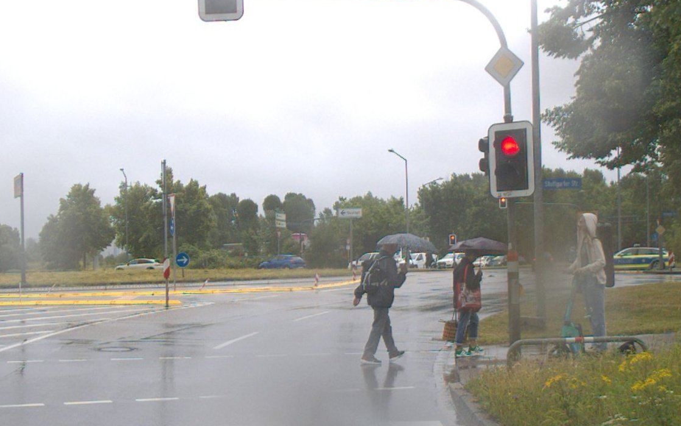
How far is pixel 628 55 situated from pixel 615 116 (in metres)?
2.19

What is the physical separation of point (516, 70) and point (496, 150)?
112 cm

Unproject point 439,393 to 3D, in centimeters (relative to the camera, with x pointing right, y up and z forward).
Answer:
(150, -262, 1491)

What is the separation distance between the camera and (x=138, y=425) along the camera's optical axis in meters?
8.58

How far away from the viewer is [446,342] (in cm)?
1485

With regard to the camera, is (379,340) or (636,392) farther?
(379,340)

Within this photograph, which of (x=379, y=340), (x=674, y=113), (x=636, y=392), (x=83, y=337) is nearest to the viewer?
(x=636, y=392)

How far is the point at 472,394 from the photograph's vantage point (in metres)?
9.76

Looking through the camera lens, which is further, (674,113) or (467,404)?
(674,113)

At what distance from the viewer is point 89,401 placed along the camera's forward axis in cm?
1000

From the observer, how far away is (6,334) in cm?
1726

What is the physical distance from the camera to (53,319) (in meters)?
21.6

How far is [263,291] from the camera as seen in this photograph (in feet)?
111

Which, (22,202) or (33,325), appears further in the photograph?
(22,202)

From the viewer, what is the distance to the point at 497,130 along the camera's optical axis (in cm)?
1384

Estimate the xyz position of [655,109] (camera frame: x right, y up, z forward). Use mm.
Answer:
(6565, 2050, 20927)

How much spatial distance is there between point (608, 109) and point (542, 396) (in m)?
14.8

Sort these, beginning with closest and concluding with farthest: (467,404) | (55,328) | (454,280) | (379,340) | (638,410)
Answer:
(638,410) → (467,404) → (379,340) → (454,280) → (55,328)

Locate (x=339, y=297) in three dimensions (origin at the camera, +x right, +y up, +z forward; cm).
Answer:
(-4, -355, 4333)

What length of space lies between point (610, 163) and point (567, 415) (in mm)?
19236

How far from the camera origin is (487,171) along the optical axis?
14.2 metres

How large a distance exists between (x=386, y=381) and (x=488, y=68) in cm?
449

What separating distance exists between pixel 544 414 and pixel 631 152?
1869 cm
